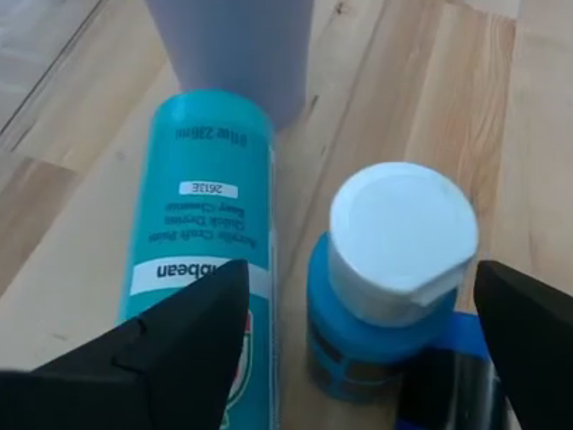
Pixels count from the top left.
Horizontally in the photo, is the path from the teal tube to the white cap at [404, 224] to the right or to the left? right
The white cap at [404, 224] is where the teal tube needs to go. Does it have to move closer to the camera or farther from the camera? closer
